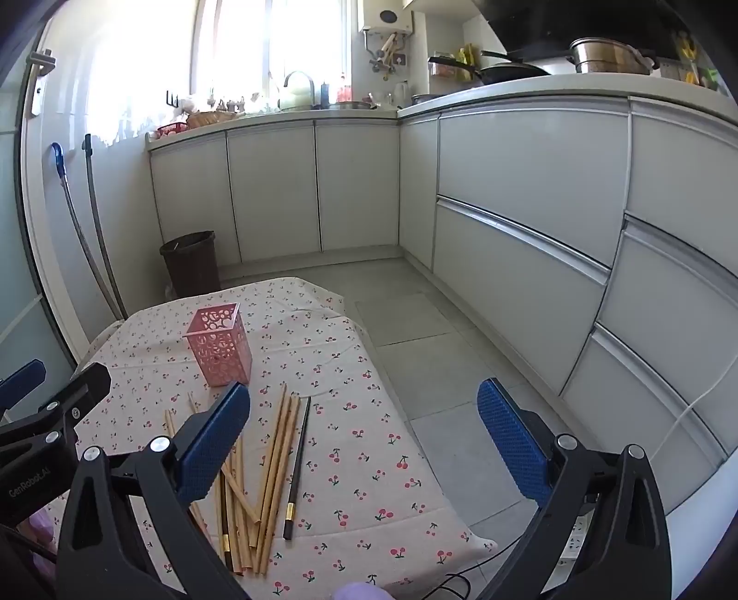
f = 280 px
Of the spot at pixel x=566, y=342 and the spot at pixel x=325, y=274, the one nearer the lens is the spot at pixel x=566, y=342.
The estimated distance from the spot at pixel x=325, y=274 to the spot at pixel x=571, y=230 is 111.1 cm.
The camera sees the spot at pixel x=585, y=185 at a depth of 38.9 cm.
